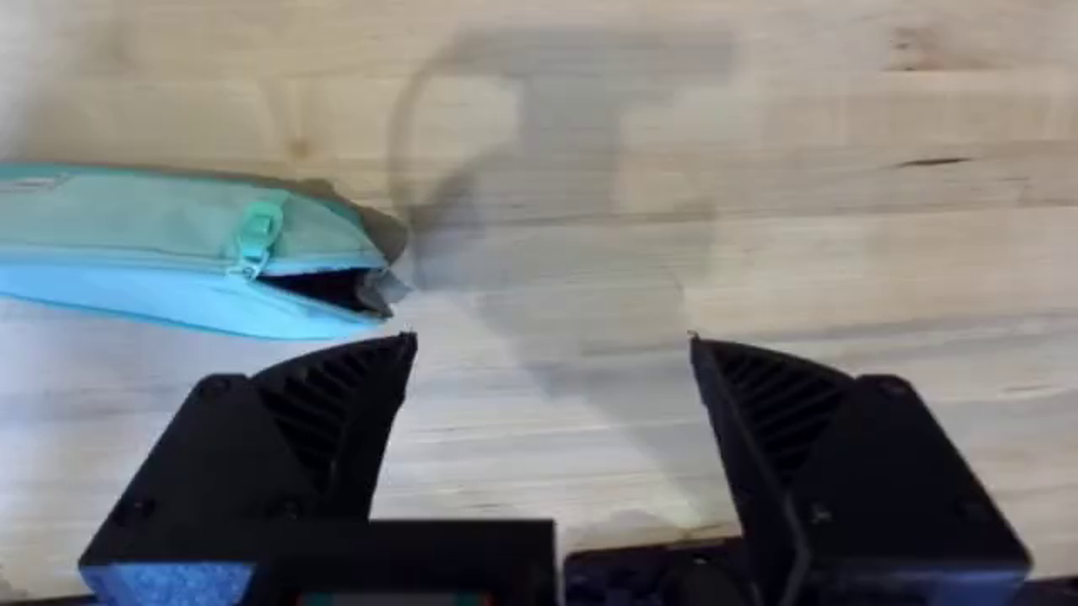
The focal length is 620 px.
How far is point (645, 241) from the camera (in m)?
0.403
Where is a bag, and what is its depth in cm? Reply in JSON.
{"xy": [226, 255], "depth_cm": 28.6}
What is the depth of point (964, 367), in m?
0.455
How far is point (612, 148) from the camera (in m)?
0.385
